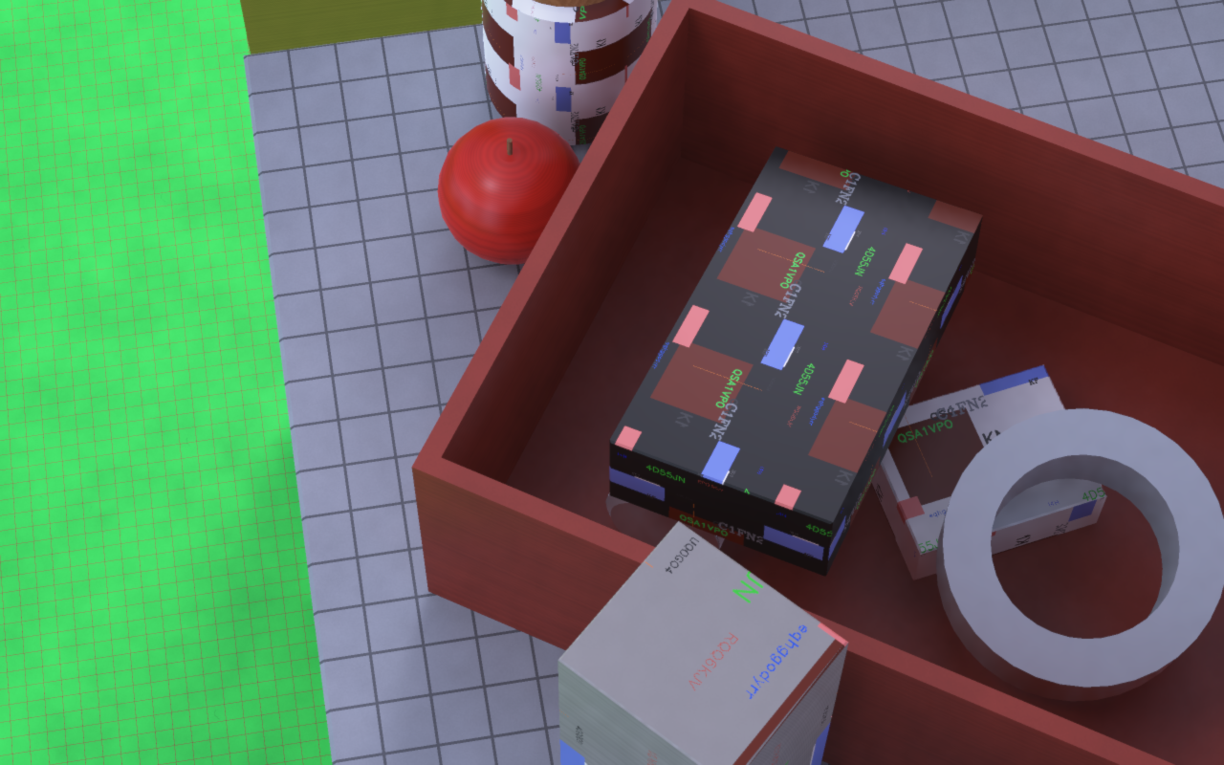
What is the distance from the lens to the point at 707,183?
47.76 inches

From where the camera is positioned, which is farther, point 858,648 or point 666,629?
point 858,648

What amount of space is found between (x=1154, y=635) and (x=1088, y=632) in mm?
75

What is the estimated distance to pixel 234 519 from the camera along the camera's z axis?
204.5 cm

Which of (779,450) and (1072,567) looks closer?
(779,450)

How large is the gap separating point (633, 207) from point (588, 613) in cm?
20.8

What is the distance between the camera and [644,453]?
1.020 metres

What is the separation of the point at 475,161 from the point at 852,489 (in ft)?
0.819

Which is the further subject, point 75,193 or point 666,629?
point 75,193

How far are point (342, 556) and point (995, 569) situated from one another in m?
0.286

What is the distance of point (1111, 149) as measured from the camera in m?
1.084

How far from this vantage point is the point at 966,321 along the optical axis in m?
1.178

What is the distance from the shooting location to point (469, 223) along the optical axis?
45.39 inches

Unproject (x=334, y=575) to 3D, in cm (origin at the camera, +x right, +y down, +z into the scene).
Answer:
(-12.1, 8.4, 111.7)

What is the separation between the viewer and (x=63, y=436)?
6.821 ft

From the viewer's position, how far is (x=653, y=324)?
1.176 meters

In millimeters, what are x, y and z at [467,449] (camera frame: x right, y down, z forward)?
(-59, 28, 1046)
